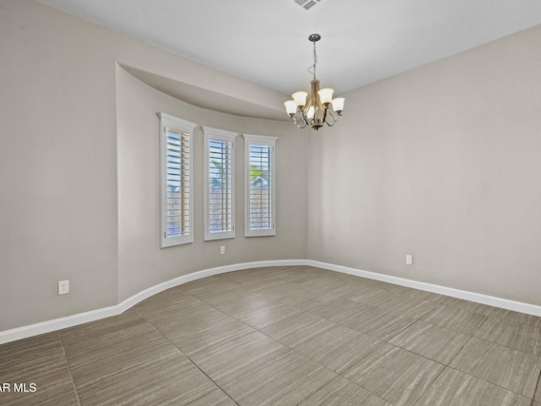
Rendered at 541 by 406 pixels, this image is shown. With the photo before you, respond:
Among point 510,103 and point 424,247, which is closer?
point 510,103

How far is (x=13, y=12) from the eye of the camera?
8.17 feet

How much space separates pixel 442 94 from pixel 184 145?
357cm

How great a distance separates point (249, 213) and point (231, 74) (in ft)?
7.39

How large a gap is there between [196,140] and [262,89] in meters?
1.31

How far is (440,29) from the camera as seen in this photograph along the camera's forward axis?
3024 millimetres

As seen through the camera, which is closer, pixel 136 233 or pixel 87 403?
pixel 87 403

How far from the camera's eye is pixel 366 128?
442 centimetres

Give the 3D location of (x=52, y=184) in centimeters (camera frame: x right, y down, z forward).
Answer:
(-204, -17, 269)

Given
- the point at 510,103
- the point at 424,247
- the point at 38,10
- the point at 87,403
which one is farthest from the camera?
the point at 424,247

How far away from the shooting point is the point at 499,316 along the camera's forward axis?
9.60 feet

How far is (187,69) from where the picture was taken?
3.61m

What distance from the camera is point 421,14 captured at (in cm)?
278

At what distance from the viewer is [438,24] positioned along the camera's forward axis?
2.93 m

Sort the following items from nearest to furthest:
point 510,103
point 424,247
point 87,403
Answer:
point 87,403
point 510,103
point 424,247

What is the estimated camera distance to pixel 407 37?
3159 mm

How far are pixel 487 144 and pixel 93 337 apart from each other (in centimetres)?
456

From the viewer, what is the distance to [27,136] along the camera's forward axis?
8.40 ft

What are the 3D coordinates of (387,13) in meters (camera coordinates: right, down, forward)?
(1.15, -1.86, 2.76)

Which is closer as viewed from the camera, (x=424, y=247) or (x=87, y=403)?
(x=87, y=403)

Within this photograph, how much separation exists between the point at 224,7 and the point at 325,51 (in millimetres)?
1364

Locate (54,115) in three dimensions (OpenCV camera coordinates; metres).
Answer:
(-2.03, -0.82, 2.70)

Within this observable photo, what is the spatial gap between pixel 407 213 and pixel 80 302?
407 centimetres
